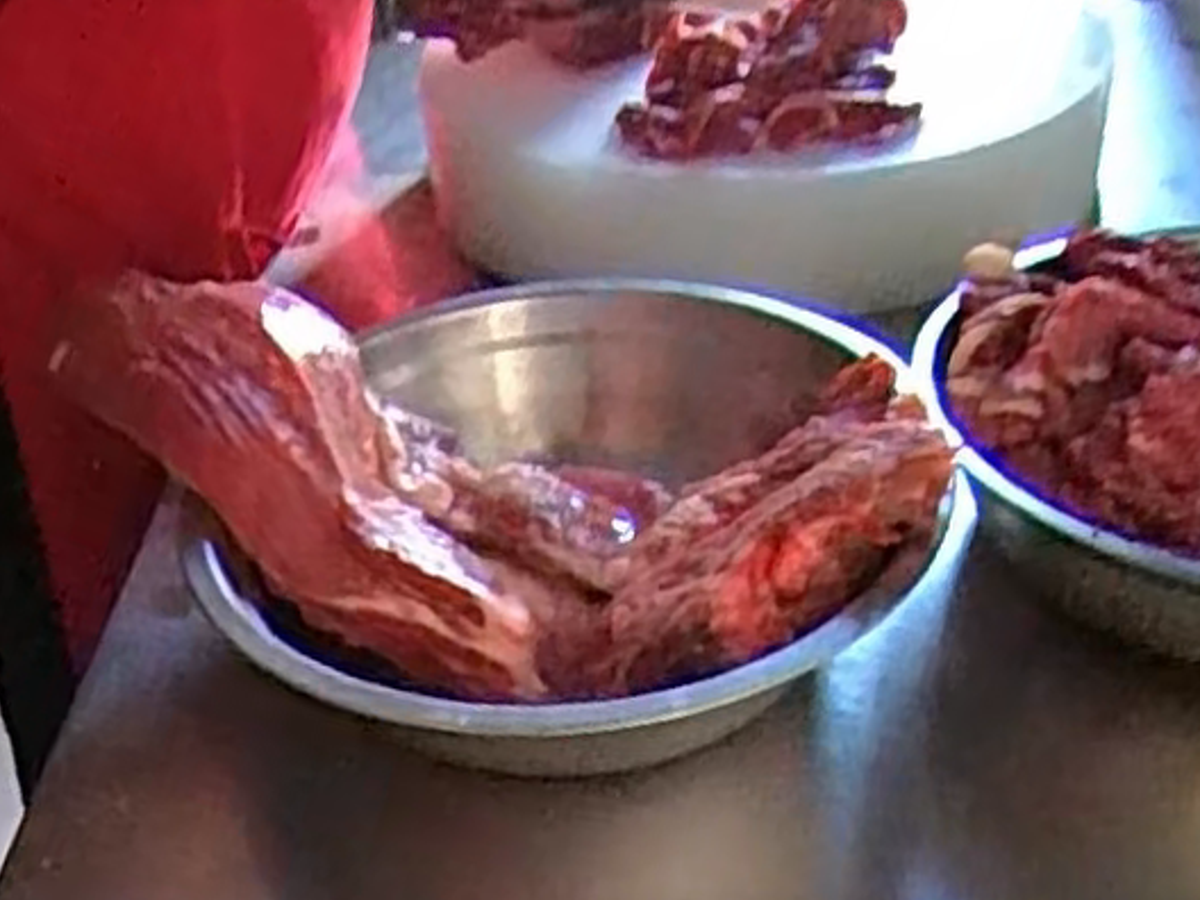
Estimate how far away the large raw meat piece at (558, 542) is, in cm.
55.3
